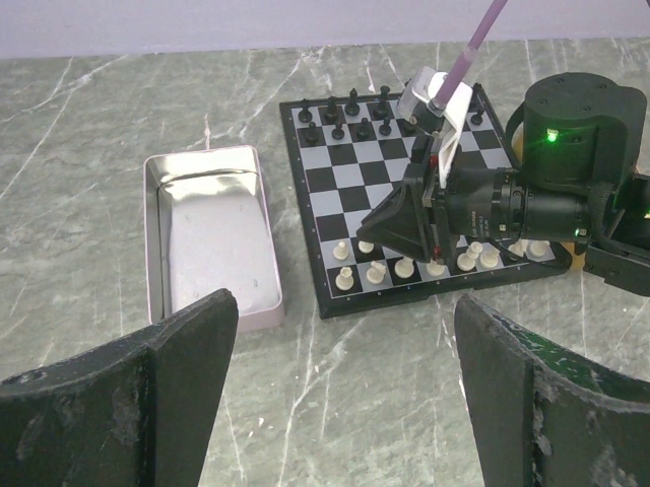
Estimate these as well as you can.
[request] Compute the depth of point x=543, y=425 in camera coordinates. Measure in inches.
[reply] 2.9 inches
[request] Need the farther of point x=56, y=175 and point x=100, y=432 from the camera.
[reply] Point x=56, y=175
[request] Quick one: point x=294, y=112 nearer the lens than point x=538, y=369? Answer yes or no.
[reply] No
[request] How far apart are point x=589, y=251 and point x=100, y=432 in real space, point to point? Measure in inches.
[reply] 12.3 inches
[request] how far away is point x=589, y=251 from the camera in this shot
Measure in inches.
[reply] 11.5 inches
